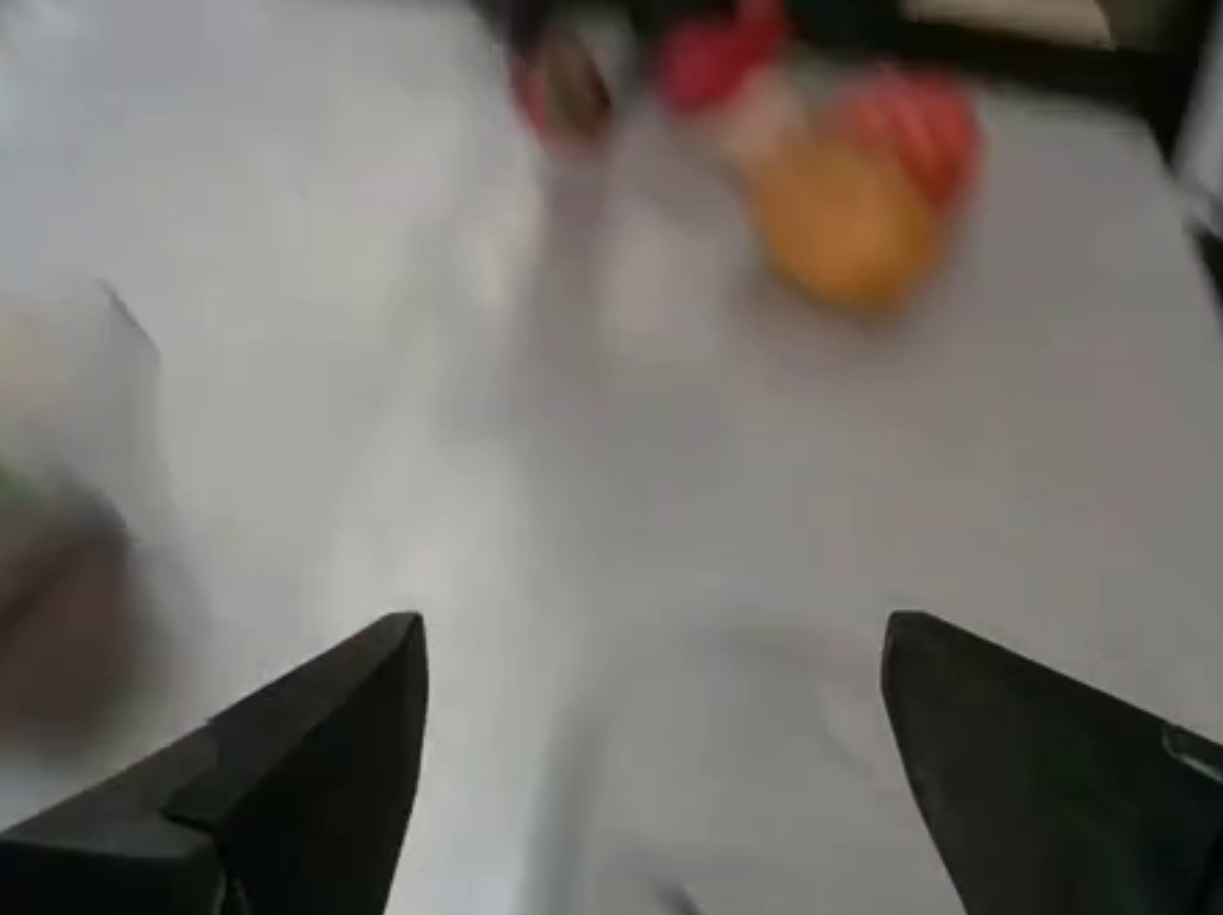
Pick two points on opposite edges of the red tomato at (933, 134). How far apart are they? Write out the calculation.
Physical size ≈ 7.1 cm
Edge pixels: (862, 79), (975, 167)
Size in the image = √((975 - 862)² + (167 - 79)²) = 143 px
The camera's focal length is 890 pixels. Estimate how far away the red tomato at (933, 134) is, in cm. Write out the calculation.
Depth = focal length × physical size / size in the image = 890 × 7.1 / 143 = 44.2 cm
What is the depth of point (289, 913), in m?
0.069
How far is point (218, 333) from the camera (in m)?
0.371
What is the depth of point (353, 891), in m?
0.082
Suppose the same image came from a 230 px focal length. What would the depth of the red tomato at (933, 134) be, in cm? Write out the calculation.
Depth = focal length × physical size / size in the image = 230 × 7.1 / 143 = 11.4 cm
